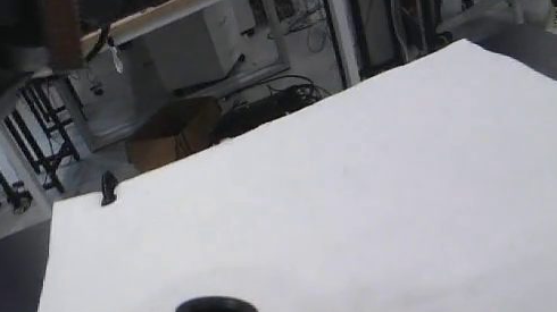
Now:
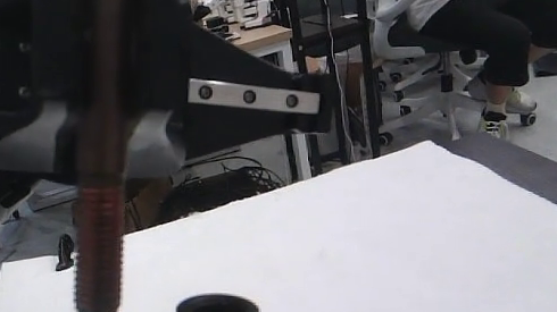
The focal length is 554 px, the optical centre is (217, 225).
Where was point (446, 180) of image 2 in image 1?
[477, 82]
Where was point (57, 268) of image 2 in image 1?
[102, 203]
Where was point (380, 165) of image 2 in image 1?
[414, 70]
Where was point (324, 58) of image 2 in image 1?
out of view
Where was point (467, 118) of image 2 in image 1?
[536, 5]
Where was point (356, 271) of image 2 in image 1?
[377, 184]
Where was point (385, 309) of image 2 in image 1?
[403, 218]
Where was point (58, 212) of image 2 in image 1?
[115, 151]
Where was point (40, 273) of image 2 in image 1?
[87, 209]
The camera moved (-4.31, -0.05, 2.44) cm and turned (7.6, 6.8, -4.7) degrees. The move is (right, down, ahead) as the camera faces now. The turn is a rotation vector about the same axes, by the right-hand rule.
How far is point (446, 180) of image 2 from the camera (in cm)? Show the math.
Same point in image 1: (477, 82)
Lens distortion: small
Corrected for the turn = (477, 82) rotated by (-7.6, -6.8, 4.7) degrees = (403, 181)
Parallax in x = 403 - 446 = -43 px
Pixels from centre = 403 - 217 = 186 px
Depth = (focal length * move right - pixels from centre * move ahead) / parallax = (554 * (-4.31) - 186 * 2.44) / (-43) = (-2387.74 - 453.84) / (-43) = -2841.58 / (-43) = 66.1 cm
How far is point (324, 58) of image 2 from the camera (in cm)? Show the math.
Same point in image 1: out of view, so can't triangulate
Estimated depth: about 225.7 cm
